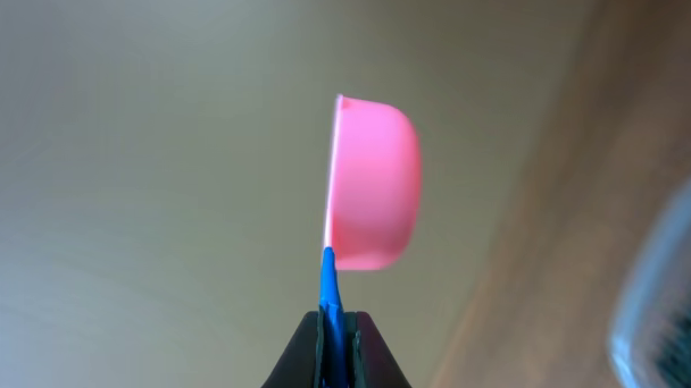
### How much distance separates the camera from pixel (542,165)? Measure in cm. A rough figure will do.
51 centimetres

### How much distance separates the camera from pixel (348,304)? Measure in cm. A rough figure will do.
54 centimetres

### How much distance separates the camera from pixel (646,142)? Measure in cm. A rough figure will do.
37 centimetres

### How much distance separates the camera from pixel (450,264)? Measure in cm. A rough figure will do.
55 centimetres

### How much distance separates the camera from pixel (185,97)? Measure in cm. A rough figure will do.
47 centimetres

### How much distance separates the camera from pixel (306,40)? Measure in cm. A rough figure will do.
48 centimetres

